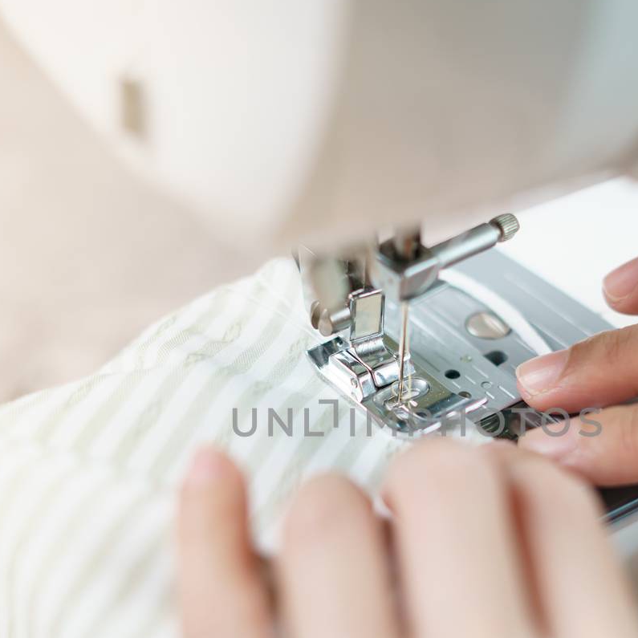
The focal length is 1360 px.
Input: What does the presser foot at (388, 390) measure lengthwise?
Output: The true length of the presser foot at (388, 390), not its pixel size, is 3.3 cm.
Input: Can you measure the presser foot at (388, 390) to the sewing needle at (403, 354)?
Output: The presser foot at (388, 390) and the sewing needle at (403, 354) sit about 1.1 cm from each other.
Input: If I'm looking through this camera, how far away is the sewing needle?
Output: The distance from the camera to the sewing needle comes out to 24.5 cm.
